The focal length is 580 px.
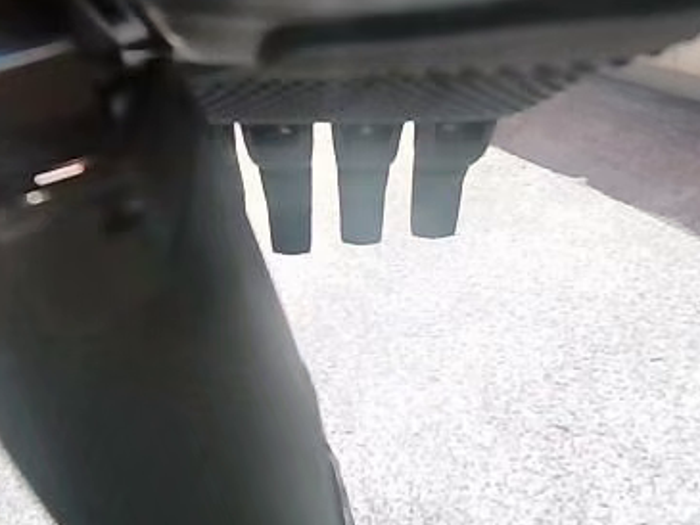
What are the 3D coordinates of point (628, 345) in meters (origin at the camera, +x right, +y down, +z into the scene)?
(0.239, 0.073, 0.512)

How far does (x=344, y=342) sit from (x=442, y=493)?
0.184 metres

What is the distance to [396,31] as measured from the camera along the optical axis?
0.054m

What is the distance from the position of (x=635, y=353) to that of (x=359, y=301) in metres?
0.261

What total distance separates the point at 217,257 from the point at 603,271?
0.577m

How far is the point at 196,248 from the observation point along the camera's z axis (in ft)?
0.195

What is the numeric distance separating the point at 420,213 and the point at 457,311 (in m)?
0.474

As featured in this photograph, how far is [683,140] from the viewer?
69.8 cm

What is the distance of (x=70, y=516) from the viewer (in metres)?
0.068

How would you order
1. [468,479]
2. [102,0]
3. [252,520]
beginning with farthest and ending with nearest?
[468,479], [252,520], [102,0]

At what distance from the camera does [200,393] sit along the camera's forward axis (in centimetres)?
6.4

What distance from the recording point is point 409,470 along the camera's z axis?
1.543 feet

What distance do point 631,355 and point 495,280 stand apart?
0.472 ft

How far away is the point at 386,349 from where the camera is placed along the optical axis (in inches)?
22.31

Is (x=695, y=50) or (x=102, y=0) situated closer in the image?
(x=102, y=0)

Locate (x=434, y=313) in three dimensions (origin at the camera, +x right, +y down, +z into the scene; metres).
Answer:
(0.086, 0.052, 0.585)

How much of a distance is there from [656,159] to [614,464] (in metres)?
0.390

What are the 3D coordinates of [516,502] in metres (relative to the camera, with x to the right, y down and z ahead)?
(0.125, 0.180, 0.434)

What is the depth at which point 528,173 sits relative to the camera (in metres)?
0.715

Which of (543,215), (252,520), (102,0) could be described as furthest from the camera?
(543,215)

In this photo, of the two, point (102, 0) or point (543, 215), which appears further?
point (543, 215)

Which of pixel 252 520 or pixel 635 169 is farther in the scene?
pixel 635 169

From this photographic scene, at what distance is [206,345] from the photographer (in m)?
0.063
